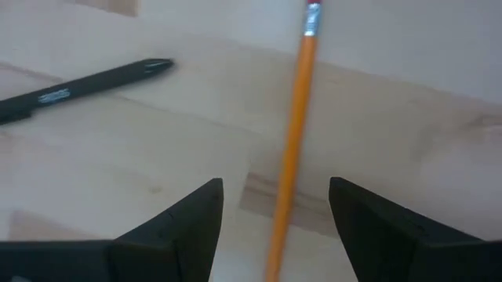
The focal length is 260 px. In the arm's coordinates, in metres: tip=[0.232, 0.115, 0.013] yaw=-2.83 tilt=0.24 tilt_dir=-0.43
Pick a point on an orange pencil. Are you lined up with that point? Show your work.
Orange pencil: pixel (309, 40)
Spot straight below the gripper: (280, 169)
Offset right in the picture: about 0.012 m
Offset up in the picture: about 0.063 m
Picture right, in the arm's axes = (cos(yaw), sin(yaw)) = (cos(-2.83), sin(-2.83)) = (-0.952, -0.307)
Picture up, in the arm's axes = (-sin(yaw), cos(yaw)) = (0.307, -0.952)
Move = offset right * picture right + offset up * picture up = 0.012 * (-0.952, -0.307) + 0.063 * (0.307, -0.952) = (0.008, -0.064) m
Target = tip + move = (0.232, 0.115) + (0.008, -0.064) = (0.240, 0.051) m
Distance to move = sqrt(0.008^2 + (-0.064)^2) = 0.064 m
Lined up (within 0.02 m)? 0.064 >= 0.02, so no
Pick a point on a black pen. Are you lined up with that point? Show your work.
Black pen: pixel (18, 106)
Spot straight below the gripper: (280, 169)
Offset right in the picture: about -0.159 m
Offset up in the picture: about 0.029 m
Picture right, in the arm's axes = (cos(yaw), sin(yaw)) = (cos(-2.83), sin(-2.83)) = (-0.952, -0.307)
Picture up, in the arm's axes = (-sin(yaw), cos(yaw)) = (0.307, -0.952)
Move = offset right * picture right + offset up * picture up = -0.159 * (-0.952, -0.307) + 0.029 * (0.307, -0.952) = (0.160, 0.021) m
Target = tip + move = (0.232, 0.115) + (0.160, 0.021) = (0.392, 0.136) m
Distance to move = sqrt(0.160^2 + 0.021^2) = 0.161 m
Lined up (within 0.02 m)? 0.161 >= 0.02, so no
